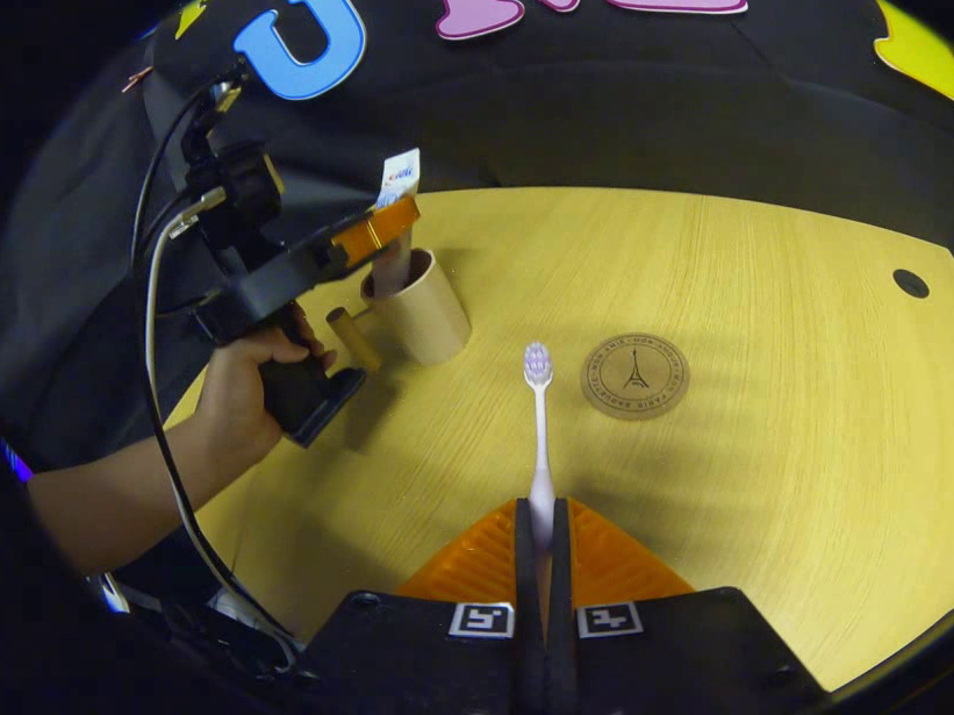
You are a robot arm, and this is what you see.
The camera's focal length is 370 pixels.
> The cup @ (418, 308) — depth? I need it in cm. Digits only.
32.6
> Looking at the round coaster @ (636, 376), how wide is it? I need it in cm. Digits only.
9.3
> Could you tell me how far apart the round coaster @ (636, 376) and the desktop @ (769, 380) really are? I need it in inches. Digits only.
4.7
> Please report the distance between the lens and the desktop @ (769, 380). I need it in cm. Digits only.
26.6
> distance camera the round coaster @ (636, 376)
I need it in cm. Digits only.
30.8
